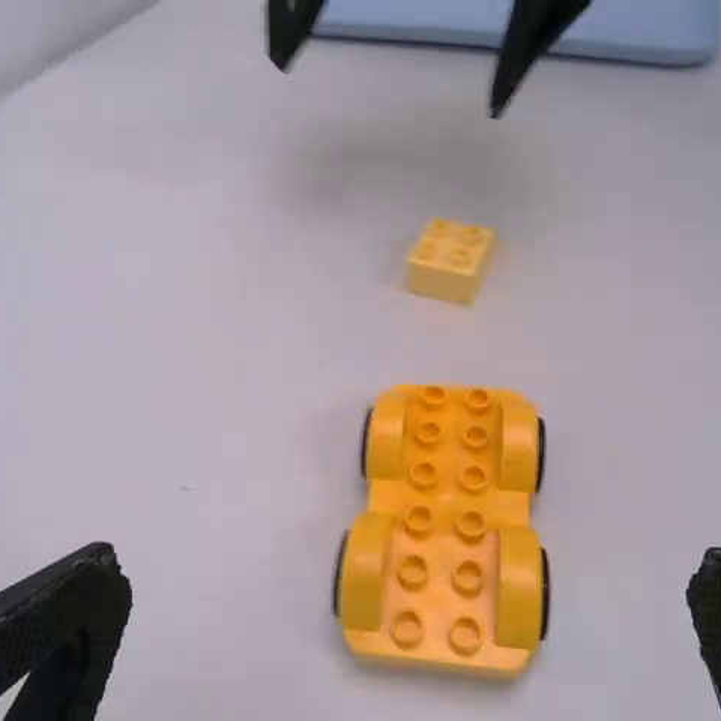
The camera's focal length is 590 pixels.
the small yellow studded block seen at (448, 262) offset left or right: Right 0.8 inches.
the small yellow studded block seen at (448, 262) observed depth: 10.4 inches.
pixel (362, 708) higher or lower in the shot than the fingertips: Lower.
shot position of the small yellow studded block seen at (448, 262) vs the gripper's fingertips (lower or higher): Higher.
